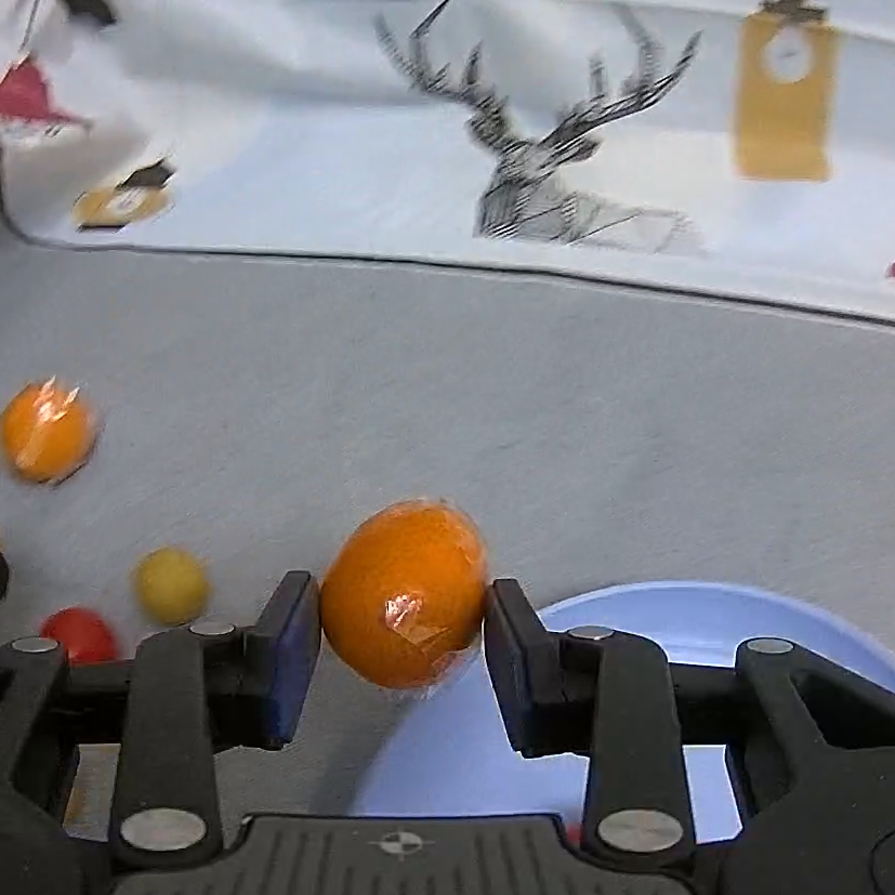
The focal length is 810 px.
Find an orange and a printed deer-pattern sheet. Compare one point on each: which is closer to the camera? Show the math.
Orange: at (402, 595), depth ~ 13.6 cm
Printed deer-pattern sheet: at (642, 73), depth ~ 44.6 cm
Comparison: 13.6 < 44.6
Closer to the camera: orange
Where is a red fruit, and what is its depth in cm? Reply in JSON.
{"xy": [83, 634], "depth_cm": 24.4}
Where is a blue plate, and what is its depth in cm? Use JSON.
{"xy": [450, 761], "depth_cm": 22.7}
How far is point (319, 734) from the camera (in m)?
0.245
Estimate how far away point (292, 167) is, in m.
0.476
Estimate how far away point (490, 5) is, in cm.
43.5
